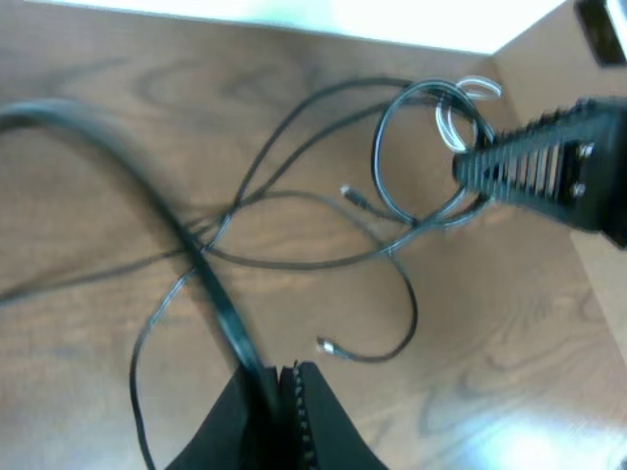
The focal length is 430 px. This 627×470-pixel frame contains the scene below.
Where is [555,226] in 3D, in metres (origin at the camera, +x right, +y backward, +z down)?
(0.481, -0.886, -0.017)

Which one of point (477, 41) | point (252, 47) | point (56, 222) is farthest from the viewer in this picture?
point (477, 41)

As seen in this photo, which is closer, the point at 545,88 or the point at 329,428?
the point at 329,428

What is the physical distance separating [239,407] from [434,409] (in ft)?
1.77

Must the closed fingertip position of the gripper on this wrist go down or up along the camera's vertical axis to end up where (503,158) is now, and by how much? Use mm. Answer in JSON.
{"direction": "up", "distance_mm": 77}

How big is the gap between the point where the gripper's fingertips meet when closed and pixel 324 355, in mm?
395

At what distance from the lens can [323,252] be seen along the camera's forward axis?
0.52m

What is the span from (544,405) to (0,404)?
0.72 m

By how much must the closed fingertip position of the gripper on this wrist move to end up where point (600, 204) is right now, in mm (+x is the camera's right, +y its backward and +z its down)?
(159, -139, -50)

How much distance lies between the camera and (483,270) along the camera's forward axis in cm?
69.8

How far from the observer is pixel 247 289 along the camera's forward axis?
445 millimetres

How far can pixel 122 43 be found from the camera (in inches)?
17.44

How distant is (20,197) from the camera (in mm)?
342

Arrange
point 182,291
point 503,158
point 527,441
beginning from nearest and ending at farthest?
1. point 503,158
2. point 182,291
3. point 527,441

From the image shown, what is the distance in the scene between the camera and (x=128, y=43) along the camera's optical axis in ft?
1.47

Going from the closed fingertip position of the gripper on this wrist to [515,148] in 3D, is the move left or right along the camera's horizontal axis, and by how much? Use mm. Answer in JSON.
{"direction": "right", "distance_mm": 120}

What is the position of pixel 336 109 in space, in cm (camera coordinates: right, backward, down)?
(3.1, -61.2, -18.0)

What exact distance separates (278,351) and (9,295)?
0.829 ft

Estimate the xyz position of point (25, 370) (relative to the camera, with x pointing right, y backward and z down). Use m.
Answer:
(-0.225, -0.310, 0.106)

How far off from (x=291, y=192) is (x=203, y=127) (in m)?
0.13

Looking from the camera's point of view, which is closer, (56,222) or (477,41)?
(56,222)

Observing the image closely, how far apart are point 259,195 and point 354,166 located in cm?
16.8

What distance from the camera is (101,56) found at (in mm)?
424

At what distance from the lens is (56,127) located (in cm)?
37.7

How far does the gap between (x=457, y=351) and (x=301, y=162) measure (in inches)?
13.34

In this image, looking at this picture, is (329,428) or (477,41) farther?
(477,41)

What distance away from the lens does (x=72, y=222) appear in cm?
36.2
